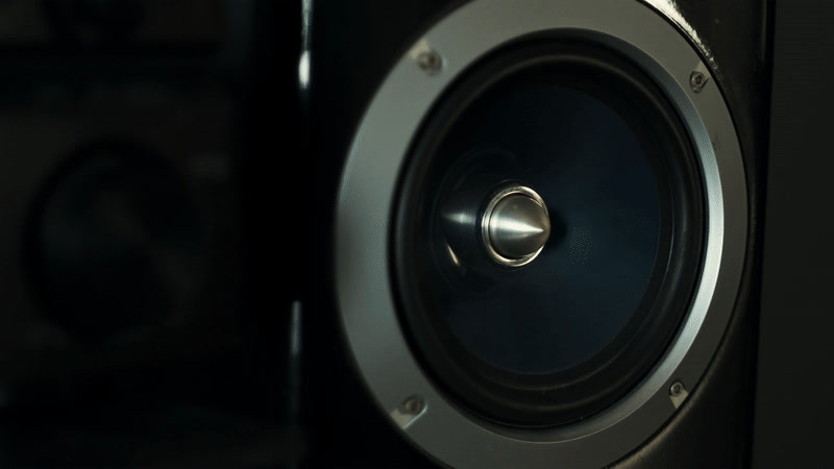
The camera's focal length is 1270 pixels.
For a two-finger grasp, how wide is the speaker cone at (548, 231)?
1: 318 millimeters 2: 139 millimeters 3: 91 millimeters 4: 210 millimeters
2: 139 millimeters

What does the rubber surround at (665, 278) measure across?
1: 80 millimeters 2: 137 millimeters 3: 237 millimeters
2: 137 millimeters

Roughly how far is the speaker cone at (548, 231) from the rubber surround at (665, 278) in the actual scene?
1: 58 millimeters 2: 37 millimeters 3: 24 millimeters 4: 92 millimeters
1: 58 millimeters

